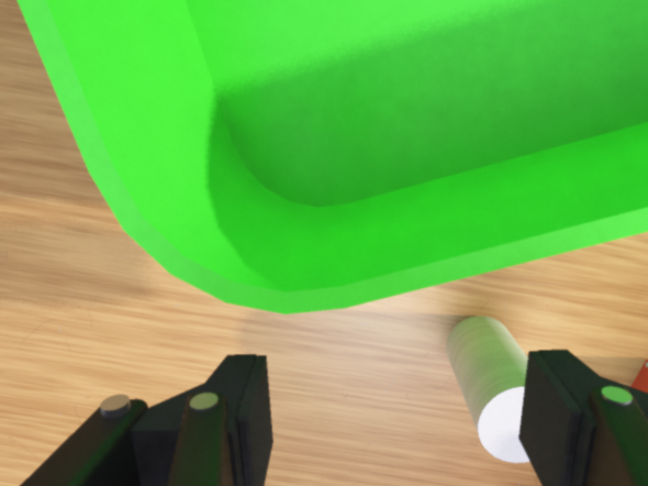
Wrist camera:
[request] What is the distance between the point at (393, 118) and the cylinder @ (490, 383), measured point to point? A rough figure will do.
[reply] Best guess: 9 cm.
[request] How far does the camera sit from the cylinder @ (490, 383)? A rough figure will do.
[reply] 14 cm or so.
[request] Estimate the camera's range to the point at (341, 326). A rough figure will do.
[reply] It's about 18 cm away.
